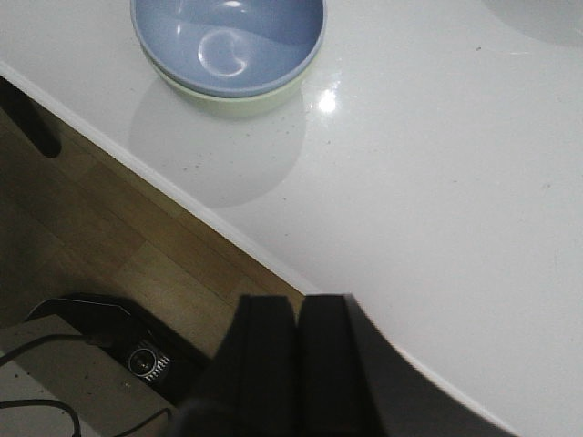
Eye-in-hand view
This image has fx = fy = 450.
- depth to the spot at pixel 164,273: 46.8 inches
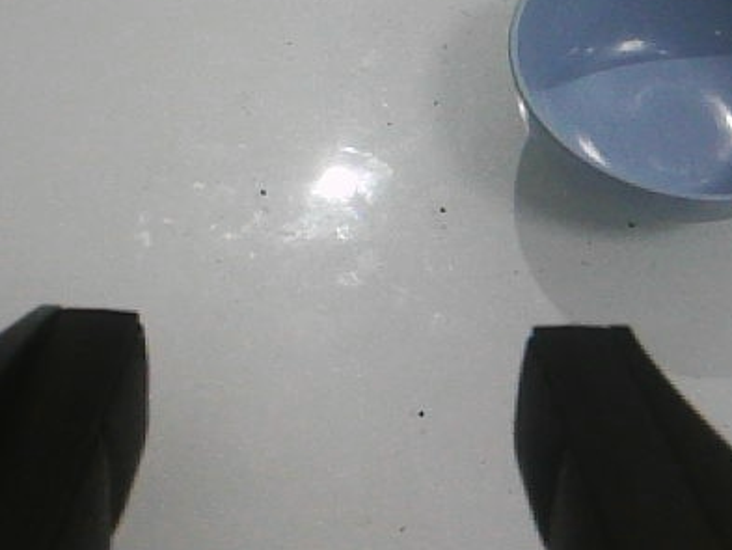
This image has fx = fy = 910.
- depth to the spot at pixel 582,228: 15.0 inches
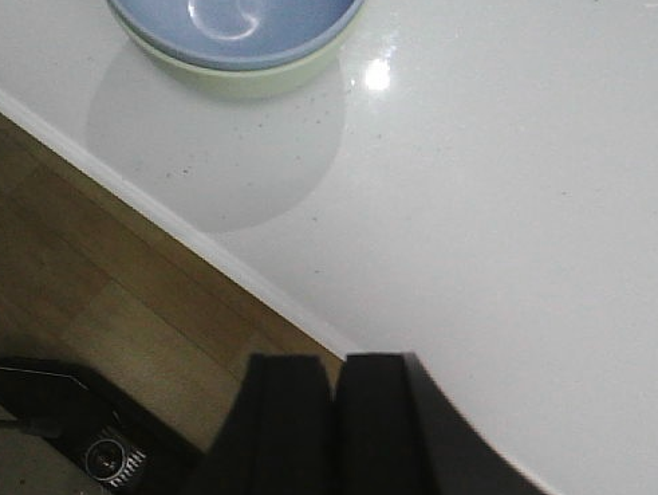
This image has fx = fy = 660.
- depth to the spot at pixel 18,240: 48.2 inches
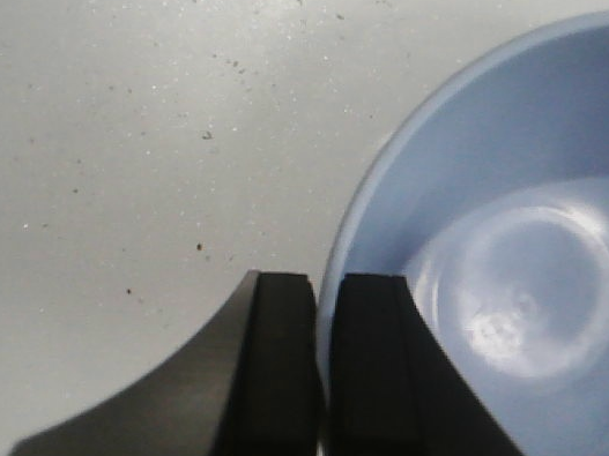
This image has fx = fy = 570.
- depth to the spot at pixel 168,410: 2.8 inches
